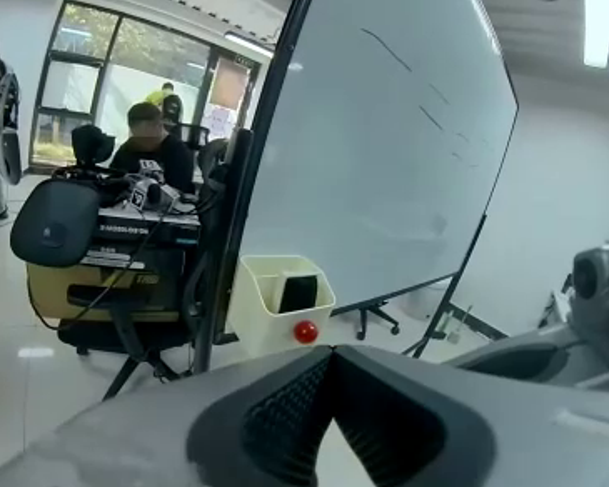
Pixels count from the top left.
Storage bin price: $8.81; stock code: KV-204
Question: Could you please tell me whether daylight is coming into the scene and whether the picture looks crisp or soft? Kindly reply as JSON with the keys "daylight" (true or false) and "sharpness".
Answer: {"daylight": true, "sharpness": "soft"}

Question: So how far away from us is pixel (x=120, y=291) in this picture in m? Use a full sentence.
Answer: Measured from the camera, pixel (x=120, y=291) is 0.66 metres away.

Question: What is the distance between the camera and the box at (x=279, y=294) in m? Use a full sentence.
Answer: Along the camera's viewing axis, the box at (x=279, y=294) is 0.33 metres out.

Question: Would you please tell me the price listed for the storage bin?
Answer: The storage bin is listed at $8.81.

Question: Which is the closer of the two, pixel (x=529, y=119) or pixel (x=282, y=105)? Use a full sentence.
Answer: Of pixel (x=529, y=119) and pixel (x=282, y=105), the one in front from the camera's view is pixel (x=282, y=105).

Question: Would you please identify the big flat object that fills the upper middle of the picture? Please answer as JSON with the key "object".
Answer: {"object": "whiteboard"}

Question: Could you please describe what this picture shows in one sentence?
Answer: A view past a gripper's dark fingers shows an office-like room with a whiteboard on a stand, a cream bin with a round red object at its front, and a person in a dark top near a cluttered work area by the windows.

